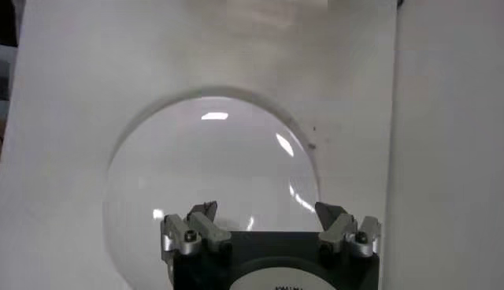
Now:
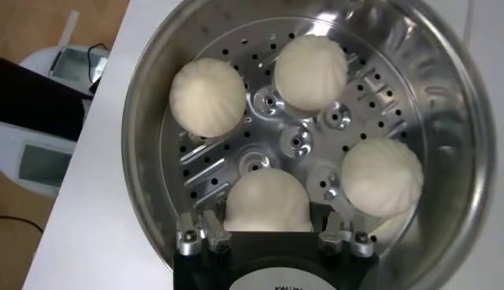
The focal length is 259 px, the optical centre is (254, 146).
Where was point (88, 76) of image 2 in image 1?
out of view
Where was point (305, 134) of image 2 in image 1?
out of view
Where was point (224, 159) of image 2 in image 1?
out of view
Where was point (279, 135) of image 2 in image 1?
out of view
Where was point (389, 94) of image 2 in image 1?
out of view
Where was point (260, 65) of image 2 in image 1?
out of view
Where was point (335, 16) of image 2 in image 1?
out of view
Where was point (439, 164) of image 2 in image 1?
out of view
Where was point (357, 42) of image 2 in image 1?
out of view
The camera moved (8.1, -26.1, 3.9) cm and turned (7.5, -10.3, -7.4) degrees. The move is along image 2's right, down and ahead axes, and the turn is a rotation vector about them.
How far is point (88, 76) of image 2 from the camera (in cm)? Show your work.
Match in image 1: out of view, so can't triangulate
Depth by eye ~ 102.0 cm
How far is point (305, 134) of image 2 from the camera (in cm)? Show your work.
Match in image 1: out of view, so can't triangulate
Depth by eye ~ 27.3 cm
